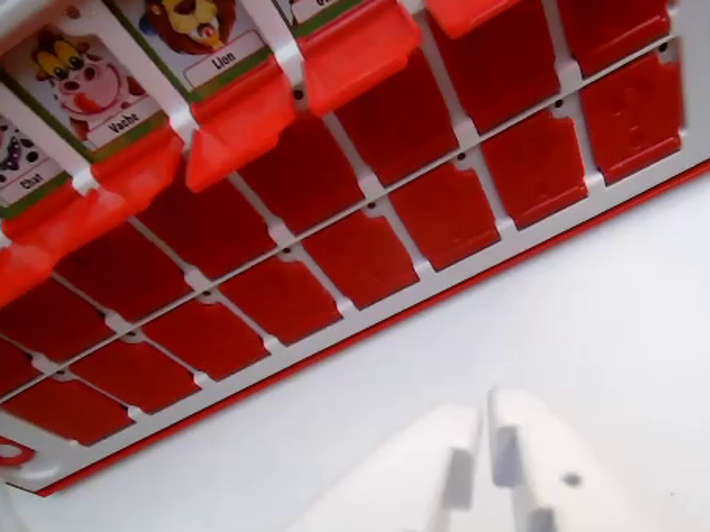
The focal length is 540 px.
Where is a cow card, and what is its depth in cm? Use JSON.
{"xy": [83, 88], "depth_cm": 13.2}
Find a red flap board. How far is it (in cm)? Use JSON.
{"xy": [395, 241], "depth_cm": 17.6}
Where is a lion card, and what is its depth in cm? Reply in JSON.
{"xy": [197, 25], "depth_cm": 12.8}
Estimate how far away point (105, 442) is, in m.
0.218
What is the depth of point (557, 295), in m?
0.198
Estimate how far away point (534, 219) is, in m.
0.181
